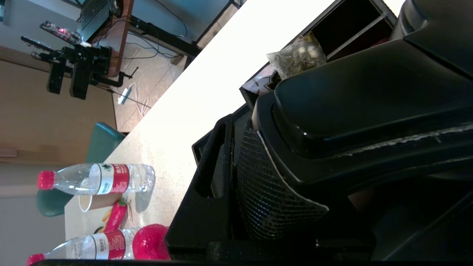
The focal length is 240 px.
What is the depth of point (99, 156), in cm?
141.1
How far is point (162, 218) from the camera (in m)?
0.53
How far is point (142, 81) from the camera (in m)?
2.43
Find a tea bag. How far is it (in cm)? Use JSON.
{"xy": [297, 57], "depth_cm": 23.8}
